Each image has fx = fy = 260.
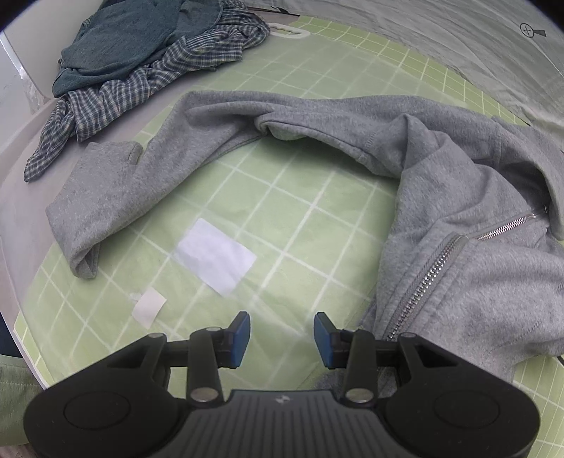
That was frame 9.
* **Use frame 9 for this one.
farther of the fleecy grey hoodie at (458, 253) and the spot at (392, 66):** the spot at (392, 66)
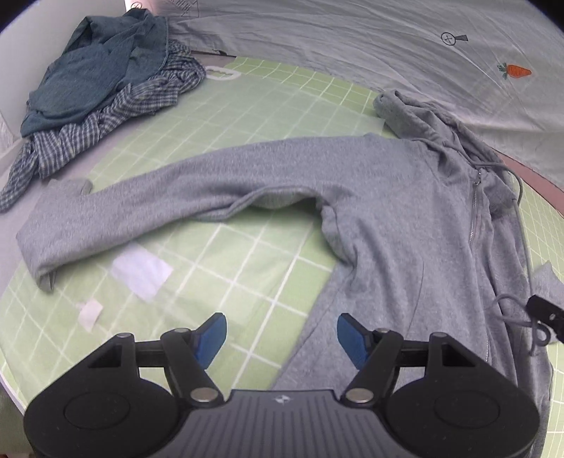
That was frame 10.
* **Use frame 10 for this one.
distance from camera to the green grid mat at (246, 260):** 22.8 cm
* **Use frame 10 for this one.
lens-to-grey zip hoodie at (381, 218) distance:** 23.2 cm
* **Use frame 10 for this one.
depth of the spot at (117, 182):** 26.0 cm
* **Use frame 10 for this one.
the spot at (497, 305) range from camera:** 21.8 cm
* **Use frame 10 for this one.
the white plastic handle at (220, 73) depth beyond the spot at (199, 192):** 16.2 cm
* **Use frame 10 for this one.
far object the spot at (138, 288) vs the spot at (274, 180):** the spot at (274, 180)
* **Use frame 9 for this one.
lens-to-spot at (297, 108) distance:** 21.8 cm
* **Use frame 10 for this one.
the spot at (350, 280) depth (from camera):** 21.7 cm
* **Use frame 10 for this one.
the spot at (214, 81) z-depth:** 38.5 cm
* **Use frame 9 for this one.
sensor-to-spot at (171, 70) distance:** 25.5 cm
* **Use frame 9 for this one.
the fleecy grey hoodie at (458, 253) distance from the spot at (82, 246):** 25.4 cm
